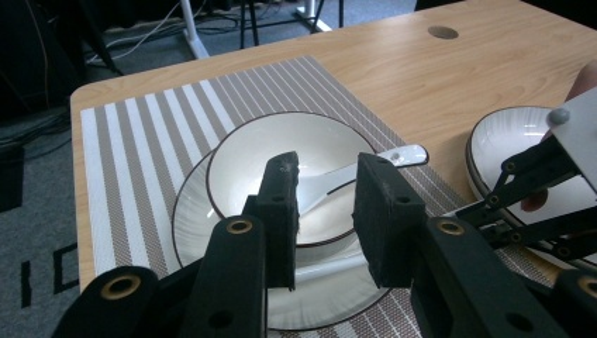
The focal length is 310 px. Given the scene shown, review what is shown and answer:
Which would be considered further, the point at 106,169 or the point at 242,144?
the point at 106,169

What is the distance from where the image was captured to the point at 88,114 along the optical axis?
346 millimetres

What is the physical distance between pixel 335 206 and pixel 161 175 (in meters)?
0.169

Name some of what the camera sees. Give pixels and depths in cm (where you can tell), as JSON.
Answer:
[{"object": "white spoon", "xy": [351, 175]}, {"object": "bare table", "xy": [437, 78], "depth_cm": 41.1}, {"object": "small bowl", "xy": [252, 161], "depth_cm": 23.3}, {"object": "plate", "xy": [324, 289], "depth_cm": 21.0}]

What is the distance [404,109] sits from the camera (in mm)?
365

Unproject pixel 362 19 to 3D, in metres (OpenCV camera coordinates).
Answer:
(0.416, -0.980, 1.979)

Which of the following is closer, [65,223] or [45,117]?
[65,223]

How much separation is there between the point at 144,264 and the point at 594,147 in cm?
26.8

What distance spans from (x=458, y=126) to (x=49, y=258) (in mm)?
1102

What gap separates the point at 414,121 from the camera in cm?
34.9

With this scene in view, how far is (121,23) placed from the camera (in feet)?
5.783

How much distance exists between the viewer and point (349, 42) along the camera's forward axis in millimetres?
472

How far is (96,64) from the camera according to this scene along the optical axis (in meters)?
1.539

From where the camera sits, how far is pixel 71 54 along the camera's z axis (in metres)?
1.331

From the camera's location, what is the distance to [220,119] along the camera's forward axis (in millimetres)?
345

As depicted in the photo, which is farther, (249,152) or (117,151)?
(117,151)

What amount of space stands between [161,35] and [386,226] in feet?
6.650

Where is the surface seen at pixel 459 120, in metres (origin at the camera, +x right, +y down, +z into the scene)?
(0.187, -0.057, 0.353)
